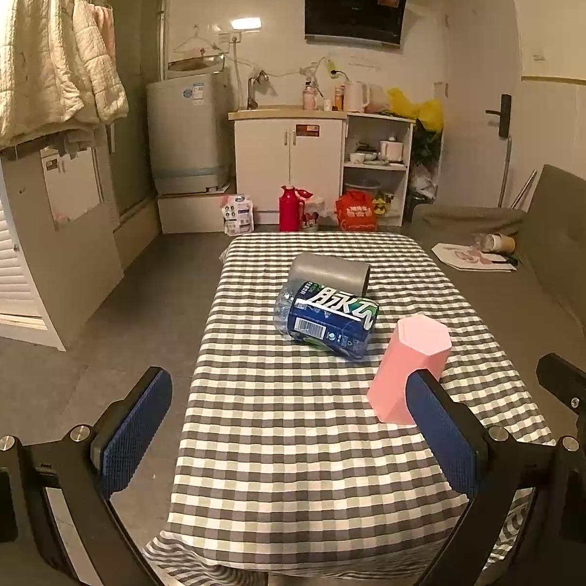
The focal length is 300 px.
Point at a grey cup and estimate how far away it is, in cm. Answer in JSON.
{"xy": [329, 273], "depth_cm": 37.8}
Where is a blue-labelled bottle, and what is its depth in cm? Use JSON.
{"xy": [328, 319], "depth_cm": 31.1}
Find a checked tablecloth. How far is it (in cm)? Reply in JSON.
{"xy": [299, 465], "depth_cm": 22.5}
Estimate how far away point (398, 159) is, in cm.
191.6
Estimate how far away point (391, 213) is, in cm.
208.8
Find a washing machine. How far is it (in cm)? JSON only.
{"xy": [188, 135], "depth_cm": 161.5}
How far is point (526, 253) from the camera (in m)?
0.948
